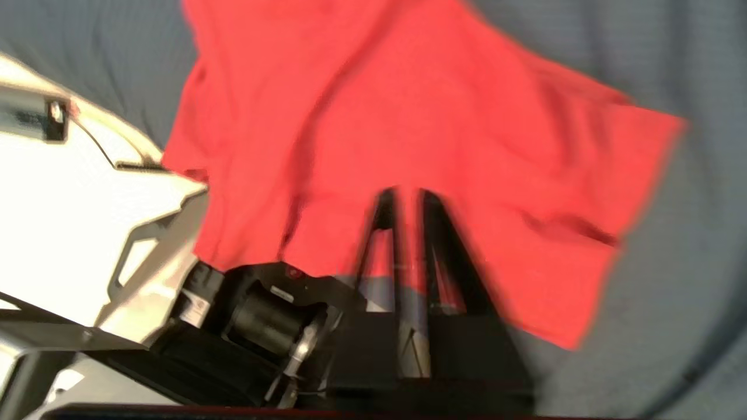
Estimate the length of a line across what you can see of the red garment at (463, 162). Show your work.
Actual size ≈ 29.2 cm
Edge pixels: (181, 99), (643, 203)
Size in pixels = √((643 - 181)² + (203 - 99)²) = 474 px
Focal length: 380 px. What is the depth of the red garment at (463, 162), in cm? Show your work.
Distance = focal length × actual size / size in pixels = 380 × 29.2 / 474 = 23.4 cm
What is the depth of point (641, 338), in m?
0.261
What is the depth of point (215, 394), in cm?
35.7
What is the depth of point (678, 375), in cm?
26.5
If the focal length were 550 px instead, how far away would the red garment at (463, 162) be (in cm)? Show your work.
Distance = focal length × actual size / size in pixels = 550 × 29.2 / 474 = 33.9 cm
